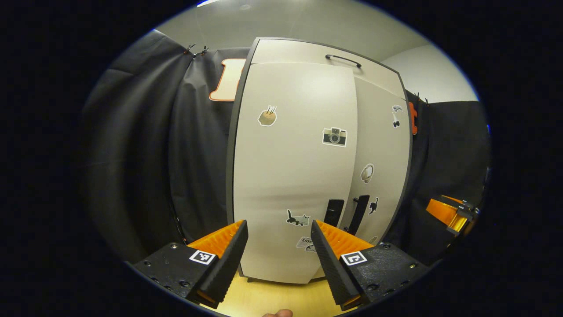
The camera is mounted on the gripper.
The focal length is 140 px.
The shoe cabinet at (303, 176) and the spot at (191, 230): how much farther off is the second one?
A. 371 mm
B. 797 mm
C. 3670 mm
D. 1710 mm

A.

The spot at (379, 112) and the spot at (232, 96): how much farther off is the second one?
A. 285 mm
B. 401 mm
C. 203 mm

A.

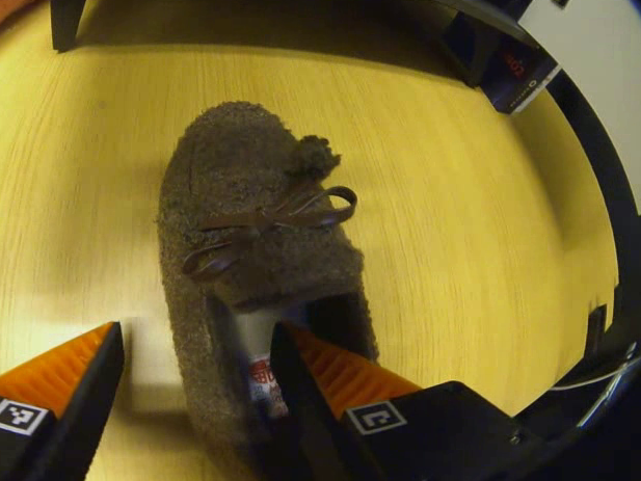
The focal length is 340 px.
The spot at (378, 401) and the spot at (95, 310): how much farther off is the second one?
A. 81 mm
B. 52 mm
C. 128 mm
D. 33 mm

D.

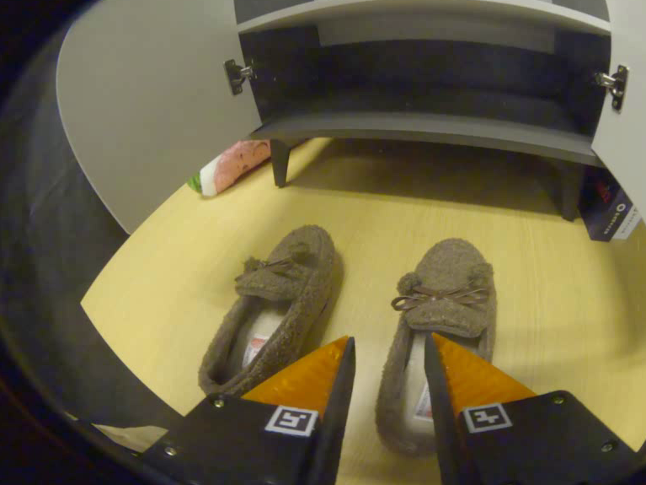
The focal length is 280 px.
The dark box at (609, 212) and the spot at (523, 178): how much farther off is the second one?
A. 105 mm
B. 157 mm

B.

